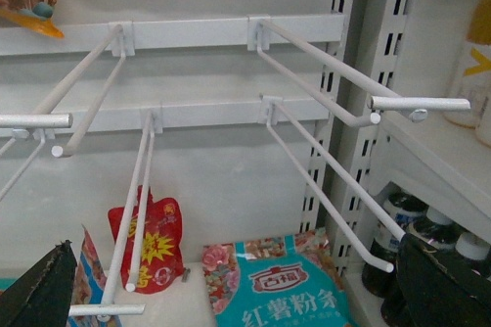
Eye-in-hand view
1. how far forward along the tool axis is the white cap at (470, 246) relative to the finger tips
25.0 centimeters
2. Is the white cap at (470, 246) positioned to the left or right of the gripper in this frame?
Right
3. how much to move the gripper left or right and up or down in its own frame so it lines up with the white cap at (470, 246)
Right 29.1 centimeters, then down 21.8 centimeters
